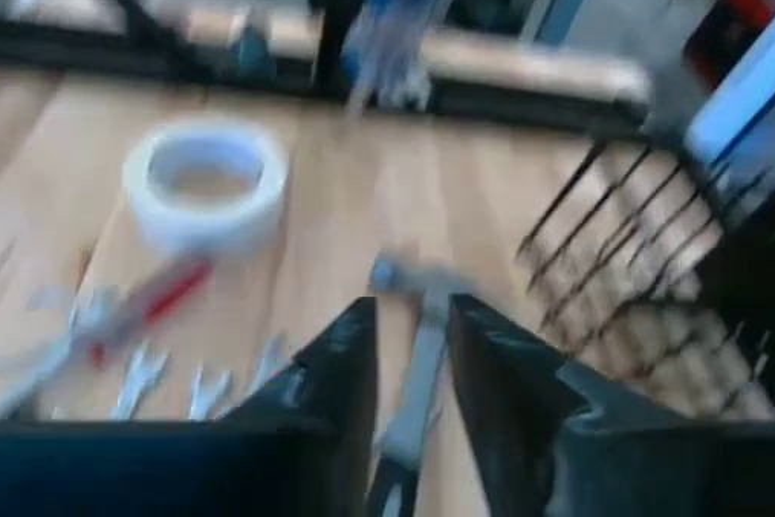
[request] How wide must the gripper open to fit around the tape roll? Answer in cm. Number only.
[reply] 10.9
[request] Next, the distance between the tape roll at (194, 147) and the hammer at (431, 282). Answer in cm. Number only.
[reply] 21.1
[request] Find the distance between the handle at (398, 494) and the camera. Answer in cm. Number only.
[reply] 25.3
